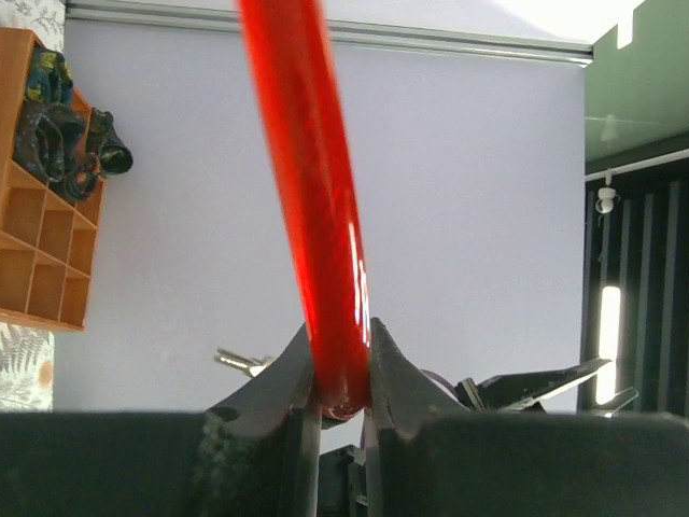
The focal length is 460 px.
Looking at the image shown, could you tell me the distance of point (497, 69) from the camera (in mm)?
891

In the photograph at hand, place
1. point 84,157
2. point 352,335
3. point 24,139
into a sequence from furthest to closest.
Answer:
point 84,157, point 24,139, point 352,335

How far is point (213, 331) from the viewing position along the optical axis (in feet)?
2.76

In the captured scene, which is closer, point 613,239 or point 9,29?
point 9,29

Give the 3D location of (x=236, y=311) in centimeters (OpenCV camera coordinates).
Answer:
(-19.7, 9.7, 84.6)

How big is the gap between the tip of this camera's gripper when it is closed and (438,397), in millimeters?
70

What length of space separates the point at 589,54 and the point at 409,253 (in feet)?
1.73

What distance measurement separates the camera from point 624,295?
224.0 centimetres

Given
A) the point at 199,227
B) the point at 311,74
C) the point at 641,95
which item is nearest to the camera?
the point at 311,74

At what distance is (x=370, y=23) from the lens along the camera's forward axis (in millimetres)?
843

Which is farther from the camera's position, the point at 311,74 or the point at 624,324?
the point at 624,324

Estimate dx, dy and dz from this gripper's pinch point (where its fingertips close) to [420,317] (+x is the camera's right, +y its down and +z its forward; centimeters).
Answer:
(14.3, 9.1, 72.2)

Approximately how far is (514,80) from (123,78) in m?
0.72

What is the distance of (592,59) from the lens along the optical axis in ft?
2.97

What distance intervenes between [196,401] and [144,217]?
0.34 m

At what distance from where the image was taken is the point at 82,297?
2.440ft

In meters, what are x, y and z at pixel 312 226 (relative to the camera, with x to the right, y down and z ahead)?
(-0.005, -0.005, 0.073)

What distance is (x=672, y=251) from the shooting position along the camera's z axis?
1975mm

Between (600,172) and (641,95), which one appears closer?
(641,95)

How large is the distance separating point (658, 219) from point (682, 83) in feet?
2.72

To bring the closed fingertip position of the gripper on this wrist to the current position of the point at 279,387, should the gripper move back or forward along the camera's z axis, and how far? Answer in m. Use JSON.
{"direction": "back", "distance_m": 0.062}

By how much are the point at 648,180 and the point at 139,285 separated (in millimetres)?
2197

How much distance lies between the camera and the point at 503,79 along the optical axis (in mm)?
892

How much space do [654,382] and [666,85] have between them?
131.3 centimetres

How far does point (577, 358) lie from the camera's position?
2.989 ft

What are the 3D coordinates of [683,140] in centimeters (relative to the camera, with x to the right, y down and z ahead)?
(133.3, -46.4, 178.7)

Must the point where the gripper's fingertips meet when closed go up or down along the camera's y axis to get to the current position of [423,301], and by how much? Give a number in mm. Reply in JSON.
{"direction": "down", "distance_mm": 60}
